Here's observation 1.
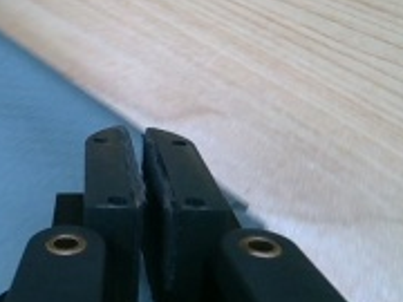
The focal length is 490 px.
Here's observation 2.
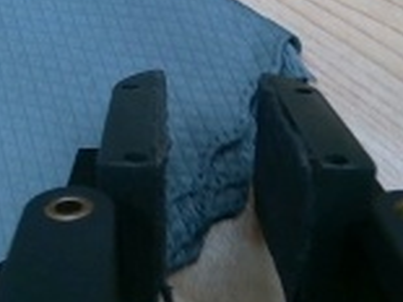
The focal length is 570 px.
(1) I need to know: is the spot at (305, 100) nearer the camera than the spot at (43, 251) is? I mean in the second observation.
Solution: No.
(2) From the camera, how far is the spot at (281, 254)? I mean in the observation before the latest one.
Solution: 6.8 centimetres.
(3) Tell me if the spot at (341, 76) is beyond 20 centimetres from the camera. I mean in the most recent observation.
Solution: No.
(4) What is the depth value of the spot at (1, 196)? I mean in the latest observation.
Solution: 11.0 centimetres.
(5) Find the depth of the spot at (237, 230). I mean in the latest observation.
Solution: 10.9 centimetres.
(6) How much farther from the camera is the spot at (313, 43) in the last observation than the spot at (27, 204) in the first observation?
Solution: 2.3 centimetres.
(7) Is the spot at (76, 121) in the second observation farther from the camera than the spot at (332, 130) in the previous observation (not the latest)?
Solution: No.
